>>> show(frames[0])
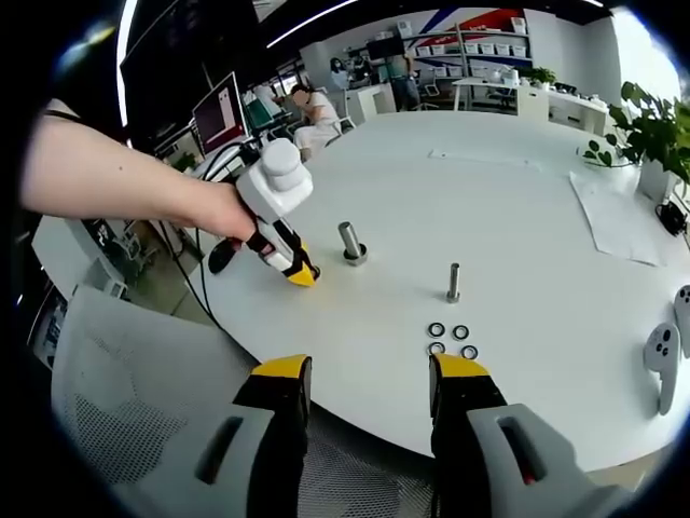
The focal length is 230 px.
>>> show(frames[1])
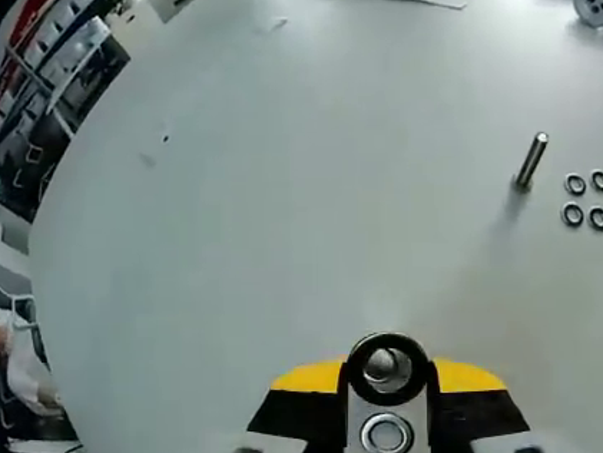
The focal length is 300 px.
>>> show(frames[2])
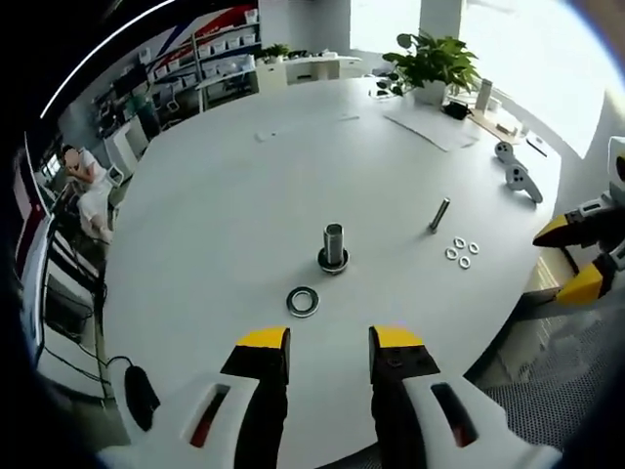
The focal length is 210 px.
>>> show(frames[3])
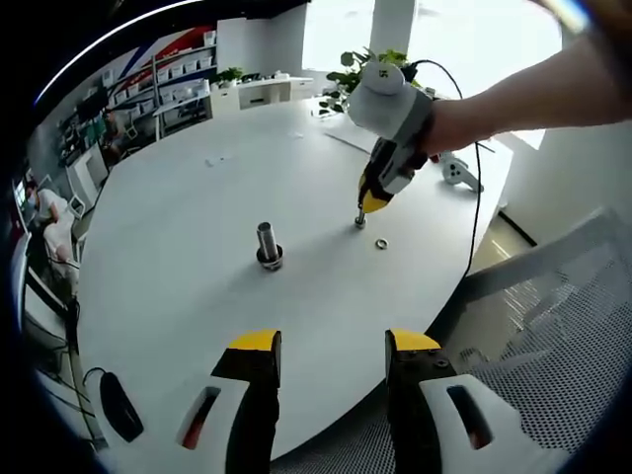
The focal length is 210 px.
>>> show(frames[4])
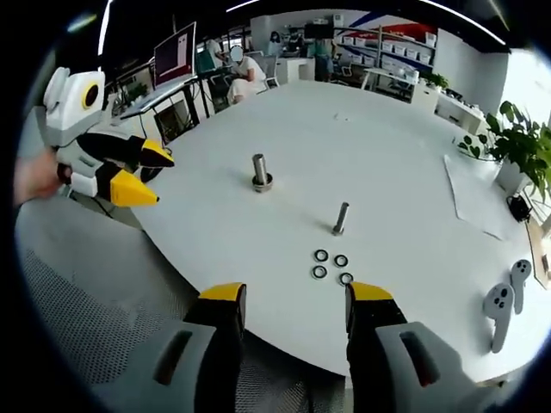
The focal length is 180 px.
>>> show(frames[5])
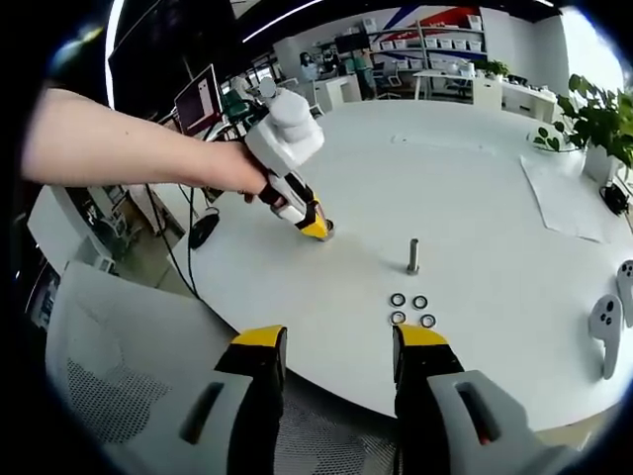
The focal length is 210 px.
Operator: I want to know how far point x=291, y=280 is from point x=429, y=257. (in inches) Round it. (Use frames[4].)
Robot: 9 inches.
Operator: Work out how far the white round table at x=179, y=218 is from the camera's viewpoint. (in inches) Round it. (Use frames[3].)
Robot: 13 inches.
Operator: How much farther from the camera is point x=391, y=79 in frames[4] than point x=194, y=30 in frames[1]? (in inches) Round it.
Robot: 100 inches.
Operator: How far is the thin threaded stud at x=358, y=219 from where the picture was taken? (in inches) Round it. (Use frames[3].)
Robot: 13 inches.
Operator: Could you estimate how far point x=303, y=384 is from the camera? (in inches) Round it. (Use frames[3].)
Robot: 7 inches.
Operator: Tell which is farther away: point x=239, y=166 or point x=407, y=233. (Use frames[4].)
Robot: Point x=239, y=166.
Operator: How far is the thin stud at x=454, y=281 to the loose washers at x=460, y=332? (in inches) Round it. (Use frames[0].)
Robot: 2 inches.
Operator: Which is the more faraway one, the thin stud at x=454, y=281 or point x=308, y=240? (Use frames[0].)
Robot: Point x=308, y=240.
